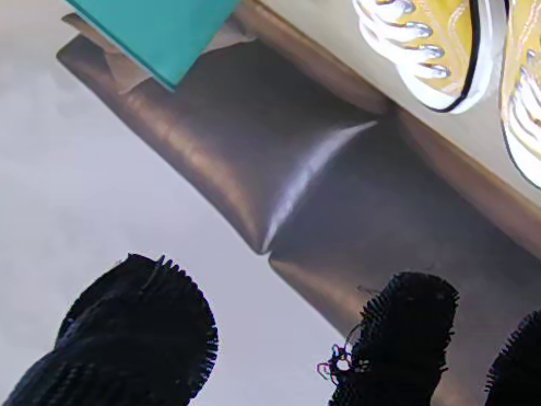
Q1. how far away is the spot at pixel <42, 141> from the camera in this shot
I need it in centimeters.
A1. 81.9

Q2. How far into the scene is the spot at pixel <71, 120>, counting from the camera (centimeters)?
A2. 81.1

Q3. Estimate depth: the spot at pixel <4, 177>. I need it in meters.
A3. 0.824

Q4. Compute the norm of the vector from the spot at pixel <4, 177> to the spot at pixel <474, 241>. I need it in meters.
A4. 0.576

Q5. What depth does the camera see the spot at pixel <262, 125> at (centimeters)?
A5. 70.2

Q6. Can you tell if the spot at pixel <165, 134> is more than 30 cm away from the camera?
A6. Yes.

